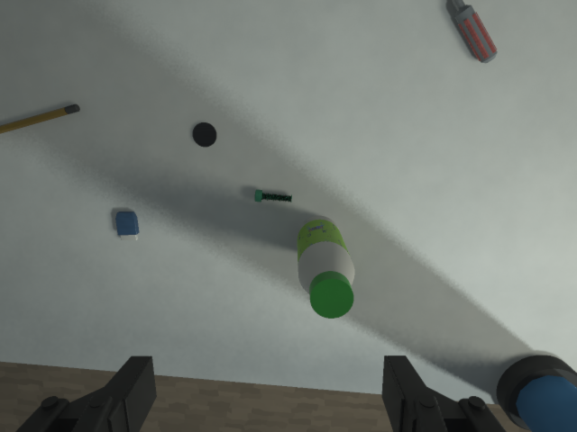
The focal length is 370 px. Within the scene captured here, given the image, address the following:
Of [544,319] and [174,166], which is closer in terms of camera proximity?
[174,166]

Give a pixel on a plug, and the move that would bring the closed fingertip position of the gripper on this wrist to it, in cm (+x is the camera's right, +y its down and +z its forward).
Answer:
(127,225), offset (-15.7, -5.3, 23.3)

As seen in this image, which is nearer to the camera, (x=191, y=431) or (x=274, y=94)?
(x=274, y=94)

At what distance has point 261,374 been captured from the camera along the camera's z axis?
1.404 ft

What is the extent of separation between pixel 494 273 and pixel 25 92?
50.6cm

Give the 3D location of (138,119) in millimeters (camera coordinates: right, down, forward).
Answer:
(-145, -94, 355)

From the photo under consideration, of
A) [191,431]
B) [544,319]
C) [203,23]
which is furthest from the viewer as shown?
[191,431]

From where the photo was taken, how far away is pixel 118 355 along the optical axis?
1.390ft

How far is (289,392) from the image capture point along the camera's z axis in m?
1.416

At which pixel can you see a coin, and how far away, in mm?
[205,134], 356 mm

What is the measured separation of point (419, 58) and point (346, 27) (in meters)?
0.073

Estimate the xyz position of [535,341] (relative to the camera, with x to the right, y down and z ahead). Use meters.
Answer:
(0.278, 0.141, 0.412)

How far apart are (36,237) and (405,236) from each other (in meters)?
0.388

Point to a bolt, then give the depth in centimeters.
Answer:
(270, 196), 36.4 centimeters

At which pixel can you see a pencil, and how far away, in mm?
[40,118], 349 mm

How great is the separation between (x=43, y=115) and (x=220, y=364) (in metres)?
0.318

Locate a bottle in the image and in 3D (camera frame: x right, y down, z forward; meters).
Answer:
[325, 266], at (0.027, 0.037, 0.266)

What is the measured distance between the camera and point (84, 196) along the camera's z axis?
375 mm

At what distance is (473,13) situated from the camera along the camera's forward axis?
0.315 m

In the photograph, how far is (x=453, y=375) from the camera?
0.425m

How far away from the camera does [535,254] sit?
0.385m

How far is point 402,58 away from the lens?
33.8cm
